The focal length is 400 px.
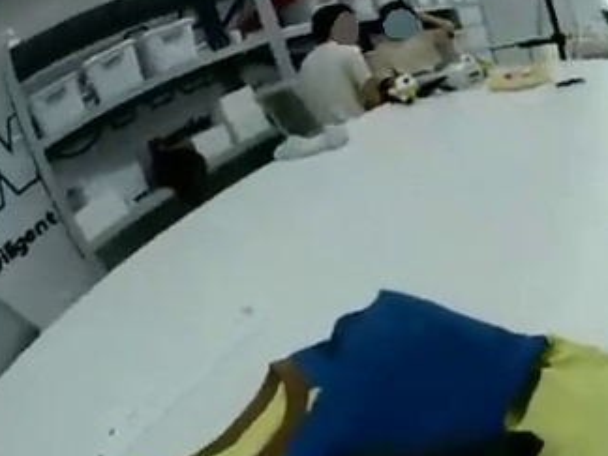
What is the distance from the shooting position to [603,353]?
186mm

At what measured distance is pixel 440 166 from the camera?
594mm

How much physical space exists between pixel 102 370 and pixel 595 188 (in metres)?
0.65

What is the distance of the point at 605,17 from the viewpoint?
2445 millimetres

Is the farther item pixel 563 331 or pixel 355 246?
pixel 355 246

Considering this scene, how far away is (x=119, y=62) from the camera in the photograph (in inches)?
69.04

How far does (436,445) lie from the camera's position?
180 mm

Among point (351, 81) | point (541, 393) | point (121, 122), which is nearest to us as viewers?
point (541, 393)

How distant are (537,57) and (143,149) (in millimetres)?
2298

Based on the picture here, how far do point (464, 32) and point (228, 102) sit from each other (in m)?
3.06

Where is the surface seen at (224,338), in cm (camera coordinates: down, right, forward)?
(11.0, -8.5, 39.6)

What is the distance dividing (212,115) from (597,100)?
7.112 feet

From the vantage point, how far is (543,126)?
2.014 feet

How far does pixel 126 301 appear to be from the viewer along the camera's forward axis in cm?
63.8

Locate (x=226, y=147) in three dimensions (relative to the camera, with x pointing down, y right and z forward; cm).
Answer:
(-47.9, -47.3, 230.8)

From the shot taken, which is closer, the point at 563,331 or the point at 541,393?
the point at 541,393

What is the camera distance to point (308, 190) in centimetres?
72.8

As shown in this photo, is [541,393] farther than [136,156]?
No

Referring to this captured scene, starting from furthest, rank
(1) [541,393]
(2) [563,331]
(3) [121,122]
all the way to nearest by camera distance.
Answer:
(3) [121,122] > (2) [563,331] > (1) [541,393]

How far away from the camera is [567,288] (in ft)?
0.83

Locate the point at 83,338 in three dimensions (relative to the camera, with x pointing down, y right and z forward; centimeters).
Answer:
(16.4, -38.8, 58.8)

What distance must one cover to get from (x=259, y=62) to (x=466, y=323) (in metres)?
3.11

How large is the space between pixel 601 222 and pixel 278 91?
1848 mm
